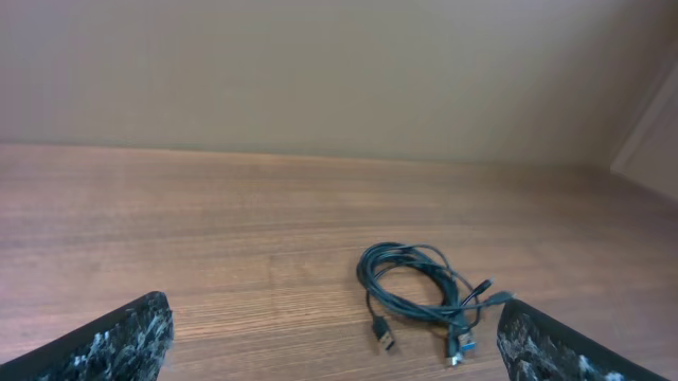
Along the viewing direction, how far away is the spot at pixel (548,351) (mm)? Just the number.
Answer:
74
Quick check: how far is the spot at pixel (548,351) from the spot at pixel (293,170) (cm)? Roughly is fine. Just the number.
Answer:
53
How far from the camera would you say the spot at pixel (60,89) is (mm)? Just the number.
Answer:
493
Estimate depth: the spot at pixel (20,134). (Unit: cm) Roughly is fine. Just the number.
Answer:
51
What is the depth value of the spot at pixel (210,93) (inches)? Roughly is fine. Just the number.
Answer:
22
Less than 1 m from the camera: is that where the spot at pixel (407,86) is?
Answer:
yes
